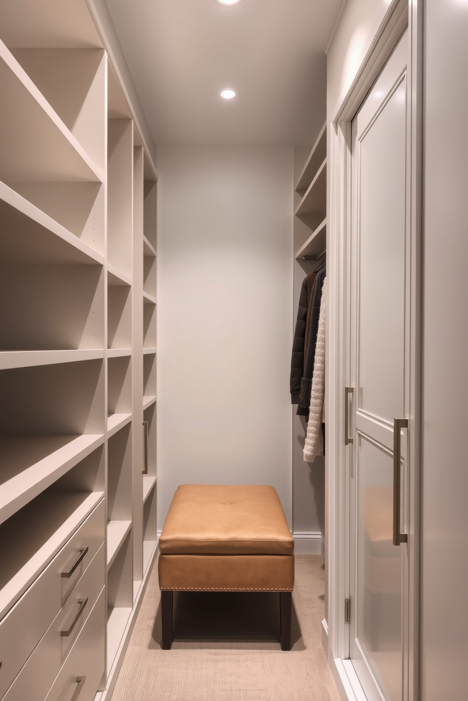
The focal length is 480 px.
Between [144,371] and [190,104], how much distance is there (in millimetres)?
1554

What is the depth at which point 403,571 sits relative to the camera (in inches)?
51.2

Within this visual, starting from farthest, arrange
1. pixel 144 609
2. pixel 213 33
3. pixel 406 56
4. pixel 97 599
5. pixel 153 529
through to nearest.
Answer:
pixel 153 529 → pixel 144 609 → pixel 213 33 → pixel 97 599 → pixel 406 56

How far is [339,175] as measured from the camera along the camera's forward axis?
189 centimetres

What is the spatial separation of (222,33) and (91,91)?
2.25 ft

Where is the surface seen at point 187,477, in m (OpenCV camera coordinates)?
(-0.31, 0.83, 3.16)

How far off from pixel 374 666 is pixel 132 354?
1527 millimetres

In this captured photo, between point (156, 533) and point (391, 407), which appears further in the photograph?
point (156, 533)

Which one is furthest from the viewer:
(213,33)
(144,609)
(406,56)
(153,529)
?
(153,529)

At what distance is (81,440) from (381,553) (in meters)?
1.01

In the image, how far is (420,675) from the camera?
1.14 meters

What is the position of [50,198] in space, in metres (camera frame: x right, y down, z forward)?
(-0.64, -0.53, 1.70)

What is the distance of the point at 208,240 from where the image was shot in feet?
10.4

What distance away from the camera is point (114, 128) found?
220 cm

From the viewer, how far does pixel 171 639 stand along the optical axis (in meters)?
2.05

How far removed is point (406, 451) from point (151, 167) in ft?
7.56

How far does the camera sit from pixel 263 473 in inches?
124

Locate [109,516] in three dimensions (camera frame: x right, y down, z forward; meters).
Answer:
(-0.57, 0.76, 2.21)

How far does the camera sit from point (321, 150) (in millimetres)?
2510

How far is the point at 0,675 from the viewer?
0.92 m

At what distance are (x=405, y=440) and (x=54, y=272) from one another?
121 cm

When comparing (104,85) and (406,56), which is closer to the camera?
(406,56)

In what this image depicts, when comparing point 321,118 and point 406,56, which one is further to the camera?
point 321,118
